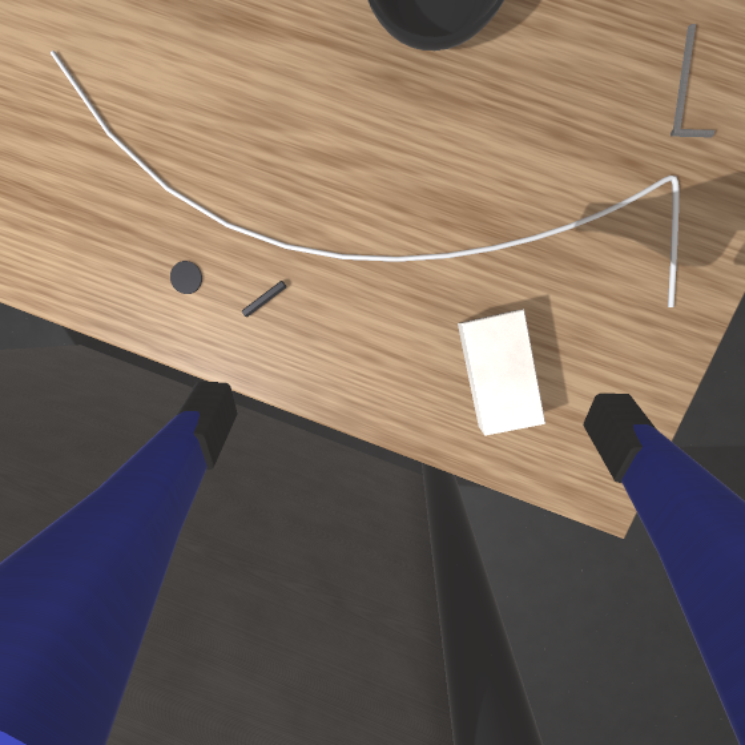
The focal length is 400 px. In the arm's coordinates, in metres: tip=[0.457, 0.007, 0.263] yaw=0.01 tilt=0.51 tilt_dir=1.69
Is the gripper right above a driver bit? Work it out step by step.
Driver bit: at (264, 298)
Where the gripper would land: (407, 356)
Error right in the image ≈ -0.109 m
Error up in the image ≈ 0.040 m
Image right, in the arm's axes = (cos(yaw), sin(yaw)) = (cos(0.01), sin(0.01)) = (1.000, 0.010)
Image up, in the arm's axes = (-sin(yaw), cos(yaw)) = (-0.010, 1.000)
Move = error right * image right + error up * image up = -0.109 * (1.000, 0.010) + 0.040 * (-0.010, 1.000) = (-0.109, 0.039) m
Target = tip + move = (0.457, 0.007) + (-0.109, 0.039) = (0.348, 0.046) m
Length of the move = sqrt((-0.109)^2 + 0.039^2) = 0.116 m
Lined up (within 0.02 m)? 0.116 >= 0.02, so no
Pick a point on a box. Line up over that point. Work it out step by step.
Box: at (502, 373)
Where the gripper would land: (407, 356)
Error right in the image ≈ 0.065 m
Error up in the image ≈ -0.008 m
Image right, in the arm's axes = (cos(yaw), sin(yaw)) = (cos(0.01), sin(0.01)) = (1.000, 0.010)
Image up, in the arm's axes = (-sin(yaw), cos(yaw)) = (-0.010, 1.000)
Move = error right * image right + error up * image up = 0.065 * (1.000, 0.010) + (-0.008) * (-0.010, 1.000) = (0.065, -0.007) m
Target = tip + move = (0.457, 0.007) + (0.065, -0.007) = (0.522, 0.000) m
Length of the move = sqrt(0.065^2 + (-0.007)^2) = 0.065 m
Already lined up (within 0.02 m)? 0.065 >= 0.02, so no
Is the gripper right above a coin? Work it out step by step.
Coin: at (185, 277)
Where the gripper would land: (407, 356)
Error right in the image ≈ -0.172 m
Error up in the image ≈ 0.056 m
Image right, in the arm's axes = (cos(yaw), sin(yaw)) = (cos(0.01), sin(0.01)) = (1.000, 0.010)
Image up, in the arm's axes = (-sin(yaw), cos(yaw)) = (-0.010, 1.000)
Move = error right * image right + error up * image up = -0.172 * (1.000, 0.010) + 0.056 * (-0.010, 1.000) = (-0.173, 0.054) m
Target = tip + move = (0.457, 0.007) + (-0.173, 0.054) = (0.284, 0.061) m
Length of the move = sqrt((-0.173)^2 + 0.054^2) = 0.181 m
Lined up (within 0.02 m)? 0.181 >= 0.02, so no
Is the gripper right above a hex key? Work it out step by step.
Hex key: at (683, 92)
Where the gripper would land: (407, 356)
Error right in the image ≈ 0.176 m
Error up in the image ≈ 0.180 m
Image right, in the arm's axes = (cos(yaw), sin(yaw)) = (cos(0.01), sin(0.01)) = (1.000, 0.010)
Image up, in the arm's axes = (-sin(yaw), cos(yaw)) = (-0.010, 1.000)
Move = error right * image right + error up * image up = 0.176 * (1.000, 0.010) + 0.180 * (-0.010, 1.000) = (0.174, 0.182) m
Target = tip + move = (0.457, 0.007) + (0.174, 0.182) = (0.631, 0.189) m
Length of the move = sqrt(0.174^2 + 0.182^2) = 0.252 m
Lined up (within 0.02 m)? 0.252 >= 0.02, so no
